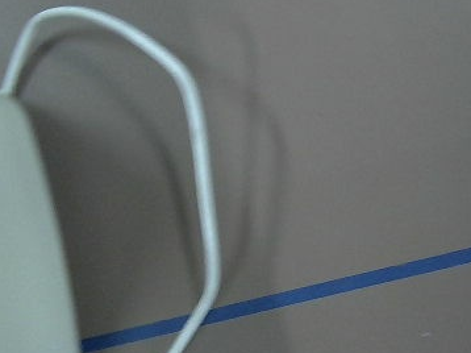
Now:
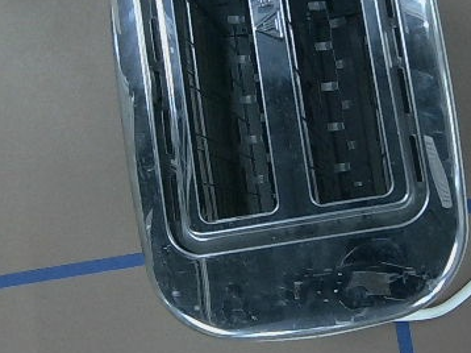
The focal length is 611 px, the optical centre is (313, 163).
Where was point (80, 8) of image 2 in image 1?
out of view
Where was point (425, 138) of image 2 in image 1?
out of view
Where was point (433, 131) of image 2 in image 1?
out of view
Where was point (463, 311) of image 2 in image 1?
out of view
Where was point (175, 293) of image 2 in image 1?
out of view
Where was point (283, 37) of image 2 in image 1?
out of view
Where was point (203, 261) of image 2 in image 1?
out of view
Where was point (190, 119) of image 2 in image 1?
out of view
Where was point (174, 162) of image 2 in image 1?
out of view
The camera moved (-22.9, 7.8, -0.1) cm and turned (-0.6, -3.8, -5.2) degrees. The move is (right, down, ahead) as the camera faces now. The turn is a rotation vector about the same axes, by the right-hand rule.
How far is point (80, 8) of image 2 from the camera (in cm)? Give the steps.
Same point in image 1: out of view, so can't triangulate
Depth by eye ≈ 49.6 cm
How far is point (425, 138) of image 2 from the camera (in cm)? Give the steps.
Same point in image 1: out of view, so can't triangulate
Depth by eye ≈ 27.2 cm
